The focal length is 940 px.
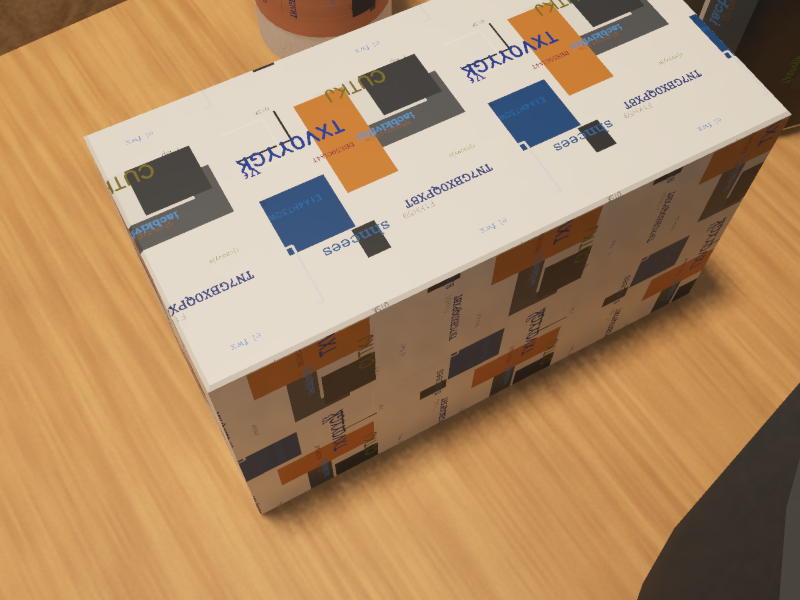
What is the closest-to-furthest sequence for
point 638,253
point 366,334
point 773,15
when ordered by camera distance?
point 366,334
point 638,253
point 773,15

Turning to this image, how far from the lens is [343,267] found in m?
0.18

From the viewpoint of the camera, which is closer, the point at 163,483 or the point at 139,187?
the point at 139,187

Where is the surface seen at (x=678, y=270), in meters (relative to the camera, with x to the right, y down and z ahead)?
(0.074, -0.008, 0.248)

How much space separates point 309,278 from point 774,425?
0.09 meters

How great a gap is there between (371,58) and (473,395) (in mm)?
91

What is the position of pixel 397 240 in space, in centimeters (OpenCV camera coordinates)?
(0.0, -1.2, 18.4)

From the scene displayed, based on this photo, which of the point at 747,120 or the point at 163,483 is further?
the point at 163,483

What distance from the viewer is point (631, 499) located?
0.24 m

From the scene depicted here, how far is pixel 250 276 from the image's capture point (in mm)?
179

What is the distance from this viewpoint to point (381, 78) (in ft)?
0.67

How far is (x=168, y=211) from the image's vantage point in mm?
186

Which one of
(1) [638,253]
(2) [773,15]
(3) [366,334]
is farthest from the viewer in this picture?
(2) [773,15]

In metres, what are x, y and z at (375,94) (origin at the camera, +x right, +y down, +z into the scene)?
(-0.005, -0.044, 0.201)

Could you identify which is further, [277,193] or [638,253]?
[638,253]

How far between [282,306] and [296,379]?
16 mm

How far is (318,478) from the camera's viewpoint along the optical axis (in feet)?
0.78

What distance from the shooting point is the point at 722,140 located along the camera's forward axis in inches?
7.72

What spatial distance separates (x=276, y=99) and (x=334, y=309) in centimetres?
5.3

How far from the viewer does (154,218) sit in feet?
0.61

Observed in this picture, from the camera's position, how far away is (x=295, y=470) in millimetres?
224

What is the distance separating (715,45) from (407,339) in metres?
0.10

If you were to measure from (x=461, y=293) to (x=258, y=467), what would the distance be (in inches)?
2.46
